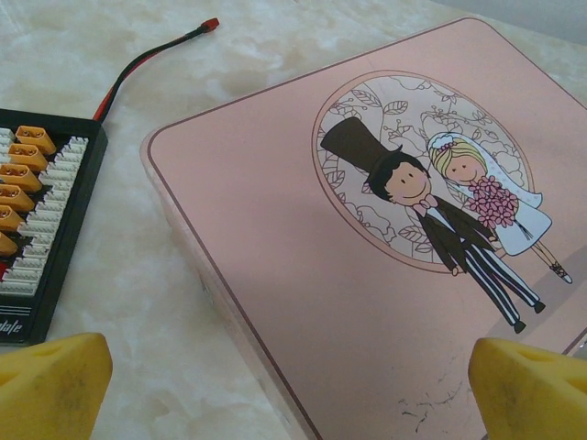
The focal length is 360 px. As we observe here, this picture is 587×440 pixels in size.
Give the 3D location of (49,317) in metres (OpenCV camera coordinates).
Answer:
(-0.131, 0.053, 0.194)

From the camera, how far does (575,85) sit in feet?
1.22

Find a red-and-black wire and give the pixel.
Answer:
[143,57]

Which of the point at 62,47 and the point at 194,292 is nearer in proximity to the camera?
the point at 194,292

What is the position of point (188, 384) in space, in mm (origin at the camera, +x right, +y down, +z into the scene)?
(-55, 90, 195)

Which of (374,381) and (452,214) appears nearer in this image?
(374,381)

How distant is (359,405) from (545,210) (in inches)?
5.28

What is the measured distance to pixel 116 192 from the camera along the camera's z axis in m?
0.24

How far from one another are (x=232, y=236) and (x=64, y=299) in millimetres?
127

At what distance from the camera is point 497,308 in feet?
0.49

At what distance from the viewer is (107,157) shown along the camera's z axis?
0.25 meters

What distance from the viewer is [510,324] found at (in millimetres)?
148

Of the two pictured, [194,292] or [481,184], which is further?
[194,292]

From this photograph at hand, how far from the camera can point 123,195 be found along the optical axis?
238 mm

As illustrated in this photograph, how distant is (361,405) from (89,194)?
0.671ft

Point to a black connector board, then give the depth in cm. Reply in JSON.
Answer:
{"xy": [37, 230], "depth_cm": 20.3}

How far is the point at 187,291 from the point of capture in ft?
0.71

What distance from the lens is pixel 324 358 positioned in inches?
5.13

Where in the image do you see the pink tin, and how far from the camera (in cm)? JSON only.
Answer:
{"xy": [276, 248], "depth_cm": 14.6}

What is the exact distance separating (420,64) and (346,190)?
0.10 m
